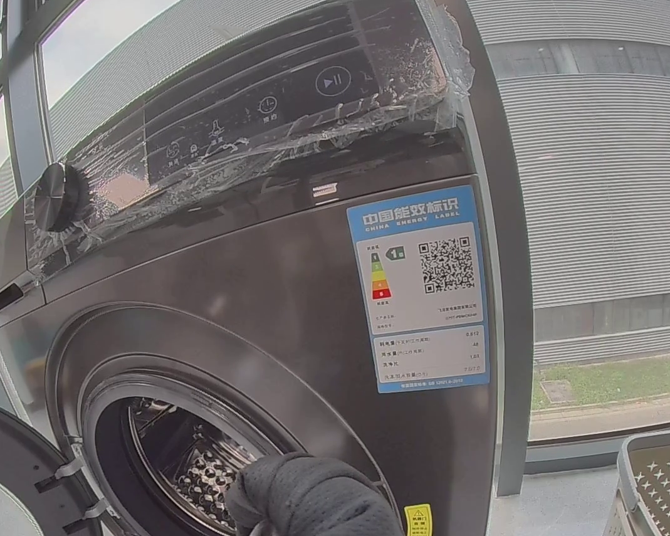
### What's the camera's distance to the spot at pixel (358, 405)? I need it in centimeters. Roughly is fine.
20 cm.

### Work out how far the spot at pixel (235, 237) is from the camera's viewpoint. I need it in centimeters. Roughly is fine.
20 cm.

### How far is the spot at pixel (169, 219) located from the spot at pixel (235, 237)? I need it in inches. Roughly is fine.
2 in.

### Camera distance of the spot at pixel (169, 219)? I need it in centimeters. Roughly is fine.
20 cm.

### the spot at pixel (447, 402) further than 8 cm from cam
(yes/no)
Yes.

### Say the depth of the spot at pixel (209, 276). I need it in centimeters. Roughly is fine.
21 cm.

